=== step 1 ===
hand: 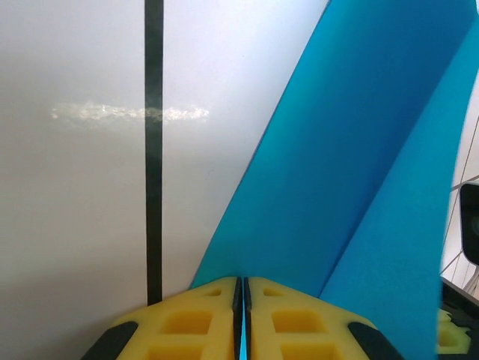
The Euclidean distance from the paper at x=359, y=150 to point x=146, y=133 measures three inches.
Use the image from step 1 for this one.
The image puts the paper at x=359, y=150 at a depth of five inches.
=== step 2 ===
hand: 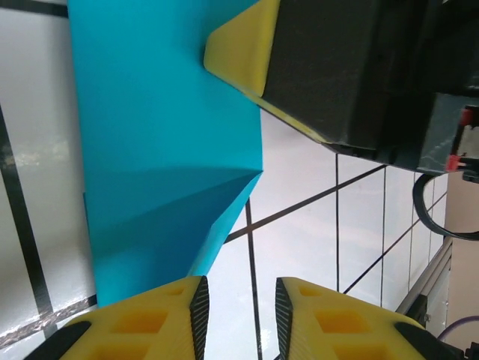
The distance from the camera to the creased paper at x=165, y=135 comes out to five inches.
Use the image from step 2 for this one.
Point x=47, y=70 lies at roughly four inches from the camera.
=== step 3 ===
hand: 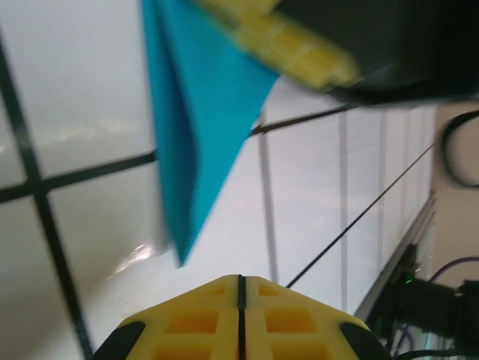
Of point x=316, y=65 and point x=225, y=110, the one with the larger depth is point x=225, y=110.
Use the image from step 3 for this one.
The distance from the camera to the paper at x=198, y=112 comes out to four inches.
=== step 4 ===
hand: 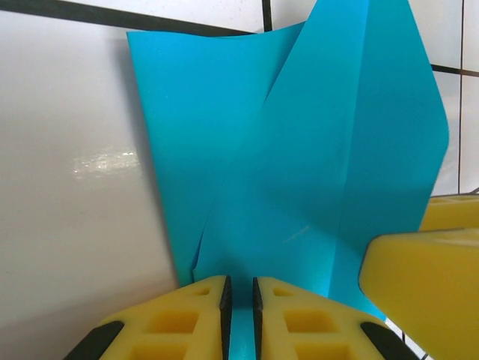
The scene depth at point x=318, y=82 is four inches.
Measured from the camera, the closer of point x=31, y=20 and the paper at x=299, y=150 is point x=31, y=20.
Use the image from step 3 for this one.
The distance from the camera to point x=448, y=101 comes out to three inches.
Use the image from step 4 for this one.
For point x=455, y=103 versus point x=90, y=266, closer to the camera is point x=90, y=266.
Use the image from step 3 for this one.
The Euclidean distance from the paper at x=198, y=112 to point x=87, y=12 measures two inches.
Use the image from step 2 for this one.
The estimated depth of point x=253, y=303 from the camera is seven inches.
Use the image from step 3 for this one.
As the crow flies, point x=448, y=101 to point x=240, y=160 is three inches.
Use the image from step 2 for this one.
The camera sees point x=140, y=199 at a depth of five inches.
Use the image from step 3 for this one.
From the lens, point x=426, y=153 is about nineteen inches away.
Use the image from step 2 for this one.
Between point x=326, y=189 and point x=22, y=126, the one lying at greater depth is point x=326, y=189.
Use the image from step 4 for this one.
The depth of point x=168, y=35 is three inches.
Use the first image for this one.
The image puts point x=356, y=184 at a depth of five inches.
